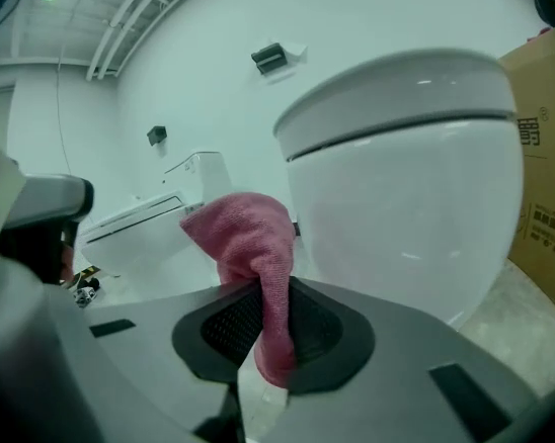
Need to know if the spot at (270, 347) is further from the camera than the spot at (243, 93). Write 1 for yes and 0 for no. Answer: 0
What's the z-distance of the spot at (269, 273) from the camera? Answer: Roughly 9.7 cm
From where this photo was taken, how far away is the spot at (310, 152)? Answer: Roughly 12.1 cm
How far does the camera sit from the spot at (182, 125)? Answer: Roughly 93.0 cm
Nearer to camera: the spot at (161, 248), or the spot at (225, 144)? Answer: The spot at (161, 248)
